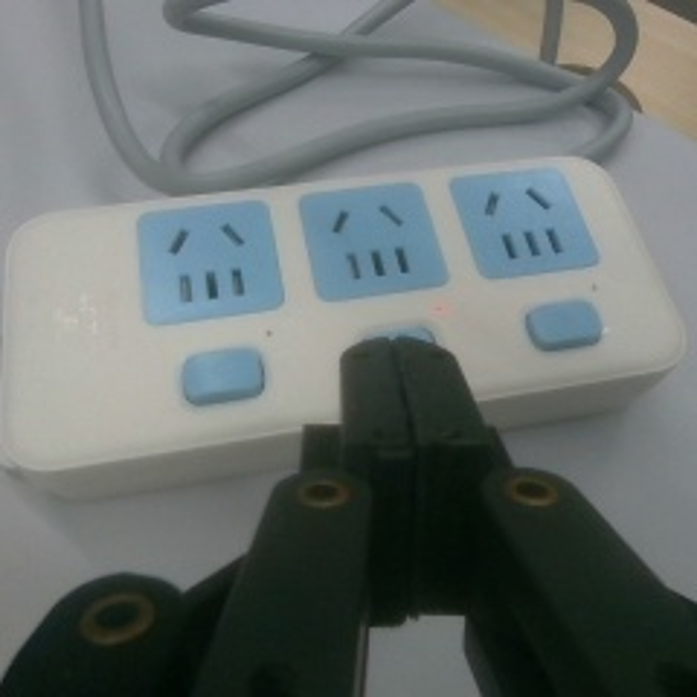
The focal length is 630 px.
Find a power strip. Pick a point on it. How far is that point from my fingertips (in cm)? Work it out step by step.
Where the fingertips would meet: pixel (385, 385), depth ≈ 11.2 cm
Power strip: pixel (71, 309), depth ≈ 15.0 cm
Forward = object depth - fingertip depth = 15.0 - 11.2 = 3.8 cm
Right of the fingertips ≈ -7.2 cm
Down from the fingertips ≈ -1.6 cm
Straight-line distance = sqrt(forward^2 + right^2 + down^2) = sqrt(3.8^2 + (-7.2)^2 + (-1.6)^2) = 8.3 cm
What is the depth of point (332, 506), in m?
0.07
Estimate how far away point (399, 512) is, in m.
0.08
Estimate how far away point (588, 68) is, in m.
0.27
